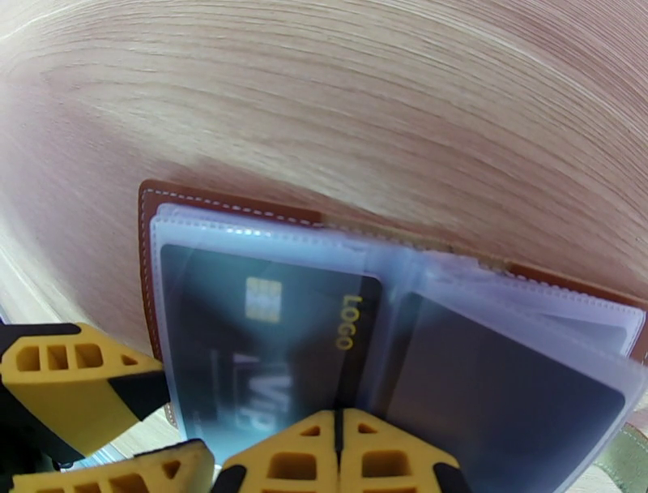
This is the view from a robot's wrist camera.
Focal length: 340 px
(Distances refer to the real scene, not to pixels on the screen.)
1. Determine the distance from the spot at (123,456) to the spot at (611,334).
29.0 cm.
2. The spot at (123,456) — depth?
18.0 cm.
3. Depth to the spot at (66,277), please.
12.9 cm.
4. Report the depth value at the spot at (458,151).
6.8 cm.
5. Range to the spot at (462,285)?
6.6 cm.
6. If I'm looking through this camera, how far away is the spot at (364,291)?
7.5 cm.
